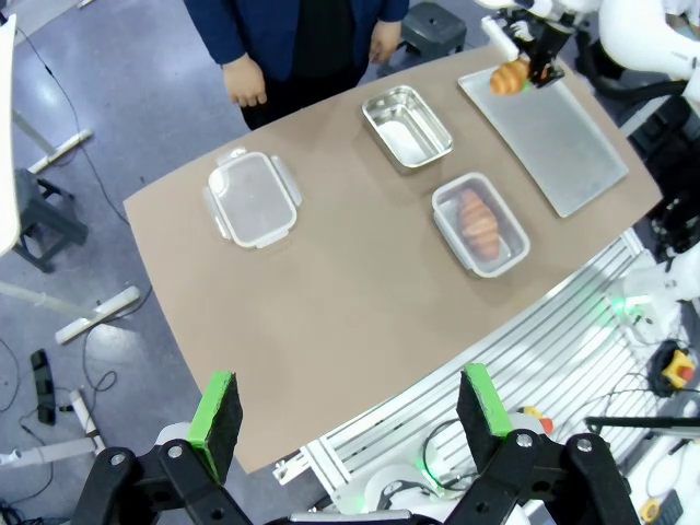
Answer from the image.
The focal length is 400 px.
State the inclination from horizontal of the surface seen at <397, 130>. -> 1 degree
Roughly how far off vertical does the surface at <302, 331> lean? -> 90 degrees
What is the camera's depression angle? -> 73 degrees
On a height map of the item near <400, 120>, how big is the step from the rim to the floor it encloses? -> 5.2 centimeters
